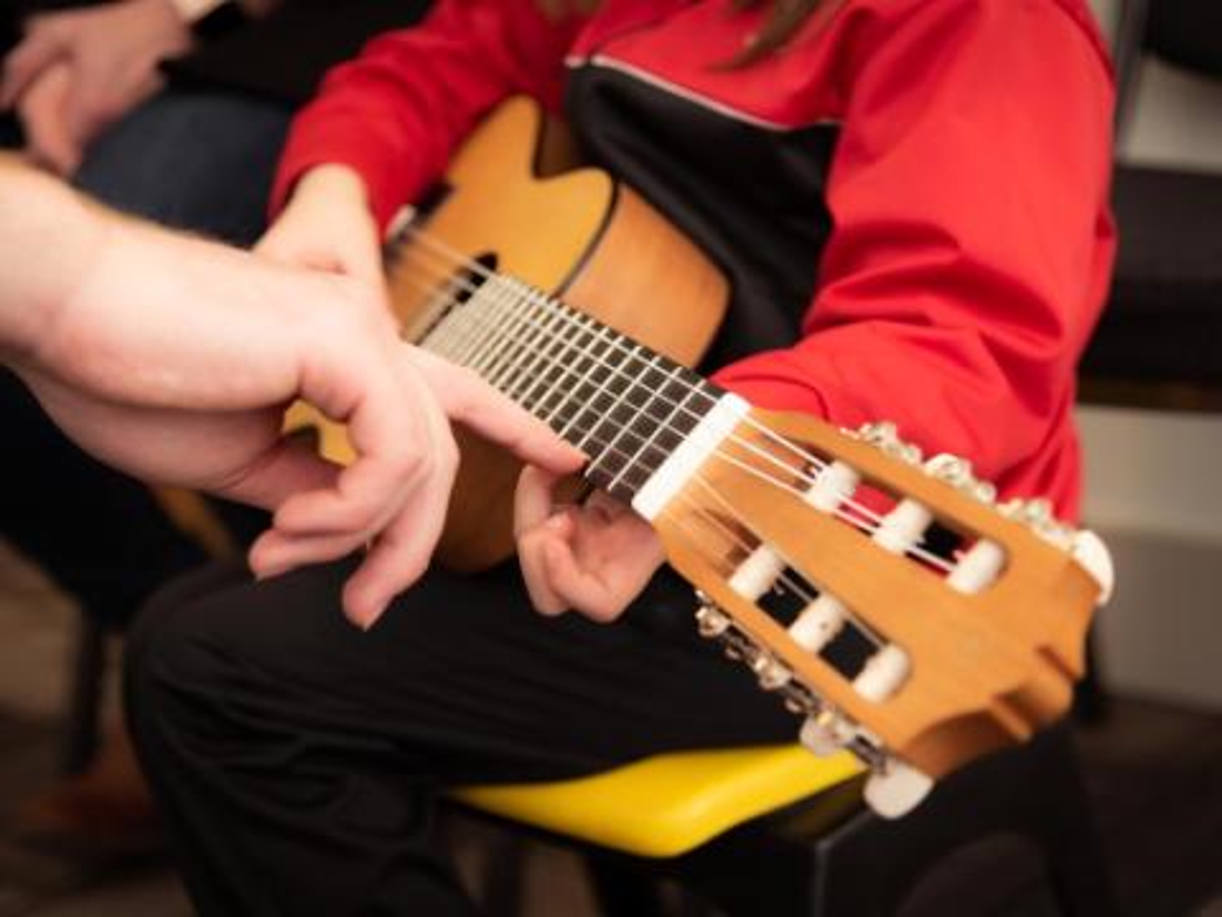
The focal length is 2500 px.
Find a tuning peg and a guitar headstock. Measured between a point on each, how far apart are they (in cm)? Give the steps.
Tuning peg: pixel (1095, 561), depth ≈ 75.5 cm
Guitar headstock: pixel (884, 594), depth ≈ 74.7 cm
Gap across the image ≈ 6.6 cm
Depth gap = 75.5 − 74.7 = 0.8 cm
Distance = √(gap across the image² + depth gap²) = √(6.6² + 0.8²) = 6.6 cm
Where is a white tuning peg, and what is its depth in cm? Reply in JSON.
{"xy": [897, 788], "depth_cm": 76.4}
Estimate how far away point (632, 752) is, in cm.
100.3
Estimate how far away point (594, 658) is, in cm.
101.9
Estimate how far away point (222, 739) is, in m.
1.037
